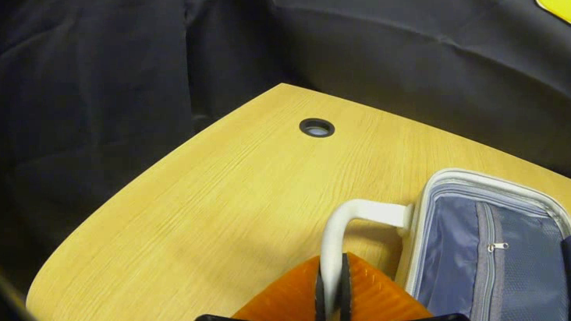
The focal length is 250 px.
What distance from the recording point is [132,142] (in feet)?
1.499

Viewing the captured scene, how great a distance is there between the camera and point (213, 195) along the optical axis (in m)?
0.227

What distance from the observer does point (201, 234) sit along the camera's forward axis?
191 mm

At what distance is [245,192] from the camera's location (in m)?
0.235

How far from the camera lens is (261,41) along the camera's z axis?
43.7 cm

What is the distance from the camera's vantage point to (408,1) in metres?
0.275

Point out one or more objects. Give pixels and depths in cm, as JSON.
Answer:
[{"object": "wooden table", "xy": [216, 213], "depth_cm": 21.1}, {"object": "white handle", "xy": [360, 212], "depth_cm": 16.6}, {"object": "small white suitcase", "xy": [505, 261], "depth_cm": 14.2}]

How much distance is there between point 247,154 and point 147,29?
14.57 inches

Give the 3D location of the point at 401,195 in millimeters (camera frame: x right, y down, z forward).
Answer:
(123, 45, 245)

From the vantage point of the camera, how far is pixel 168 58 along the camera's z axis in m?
0.431

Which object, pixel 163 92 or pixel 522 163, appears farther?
pixel 163 92

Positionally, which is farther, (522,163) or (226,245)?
(522,163)

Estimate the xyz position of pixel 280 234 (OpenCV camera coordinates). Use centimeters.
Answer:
(-0.6, 7.0, 20.1)

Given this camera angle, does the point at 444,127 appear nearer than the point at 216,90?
Yes

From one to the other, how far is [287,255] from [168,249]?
0.099 meters

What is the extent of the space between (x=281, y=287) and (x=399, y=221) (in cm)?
11.7

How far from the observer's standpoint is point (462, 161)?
306mm

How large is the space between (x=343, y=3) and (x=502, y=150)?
42.0 cm
